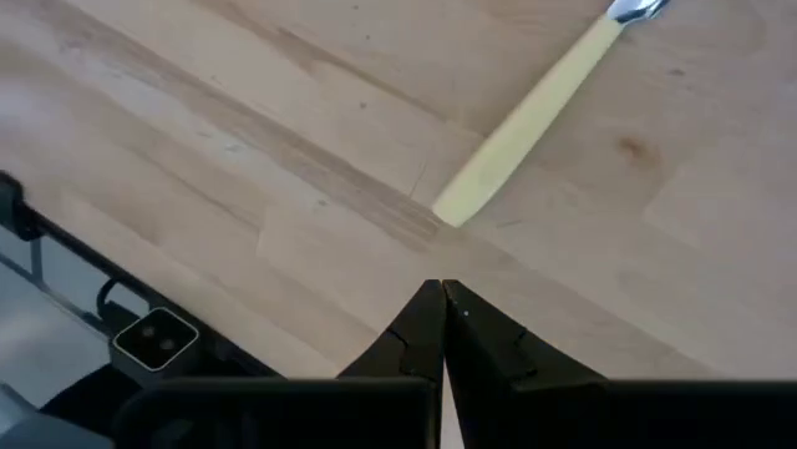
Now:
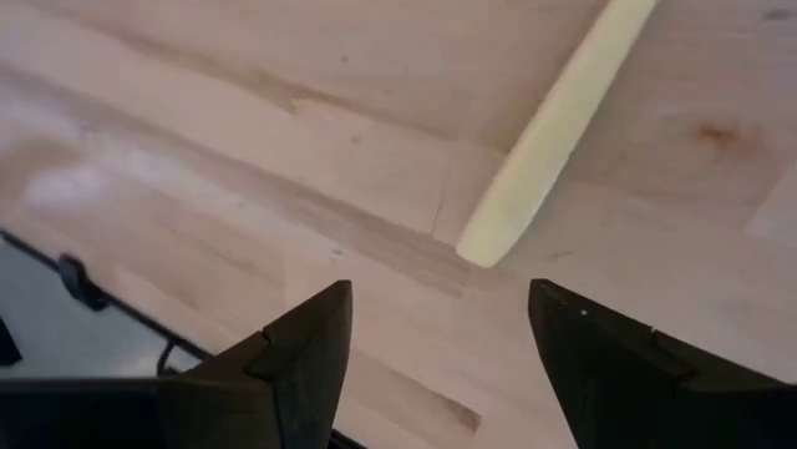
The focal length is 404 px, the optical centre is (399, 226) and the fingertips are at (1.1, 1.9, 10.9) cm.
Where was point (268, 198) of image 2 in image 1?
[264, 145]
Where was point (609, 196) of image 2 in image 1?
[555, 181]
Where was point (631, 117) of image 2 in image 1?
[580, 124]
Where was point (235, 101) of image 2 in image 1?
[254, 51]
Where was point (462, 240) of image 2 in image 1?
[437, 202]
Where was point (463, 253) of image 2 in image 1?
[438, 213]
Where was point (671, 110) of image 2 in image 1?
[607, 124]
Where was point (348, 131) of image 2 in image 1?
[357, 97]
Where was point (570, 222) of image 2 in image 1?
[523, 198]
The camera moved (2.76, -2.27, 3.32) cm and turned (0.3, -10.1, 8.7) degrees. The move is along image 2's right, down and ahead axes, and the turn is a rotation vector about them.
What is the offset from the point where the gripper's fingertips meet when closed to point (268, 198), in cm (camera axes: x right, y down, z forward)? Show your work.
Match in image 1: (264, 145)
Lens distortion: small
Without the rotation = (264, 145) rotated by (-0.3, 10.1, -8.7) degrees = (329, 166)
Disparity in x = 329 - 268 = 61 px
Pixels from centre = 329 - 399 = -70 px
Depth = (focal length × move right - pixels from centre × move ahead) / disparity = (404 × 2.76 - (-70) × 3.32) / 61 = (1115.04 - (-232.4)) / 61 = 1347.44 / 61 = 22.1 cm
Right of the camera = (x - centre x) × depth / focal length = (268 - 399) × 22.1 / 404 = -7.2 cm
Down from the camera = (y - centre y) × depth / focal length = (198 - 226) × 22.1 / 404 = -1.5 cm
From the fingertips = (right, down, depth) - fingertips = (-7.2, -1.5, 22.1) - (1.1, 1.9, 10.9) = (-8.3, -3.4, 11.2) cm
Between the fingers? no
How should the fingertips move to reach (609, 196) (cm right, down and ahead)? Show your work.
Match in image 1: (555, 181)
Lens distortion: small
Without the rotation = (555, 181) rotated by (-0.3, 10.1, -8.7) degrees = (634, 148)
Disparity in y = 148 - 196 = -48 px
Pixels from centre = 148 - 226 = -78 px
Depth = (focal length × move down - pixels from centre × move ahead) / disparity = (404 × (-2.27) - (-78) × 3.32) / (-48) = (-917.08 - (-258.96)) / (-48) = -658.12 / (-48) = 13.7 cm
Right of the camera = (x - centre x) × depth / focal length = (609 - 399) × 13.7 / 404 = 7.1 cm
Down from the camera = (y - centre y) × depth / focal length = (196 - 226) × 13.7 / 404 = -1.0 cm
From the fingertips = (right, down, depth) - fingertips = (7.1, -1.0, 13.7) - (1.1, 1.9, 10.9) = (6.0, -2.9, 2.8) cm
Between the fingers? no
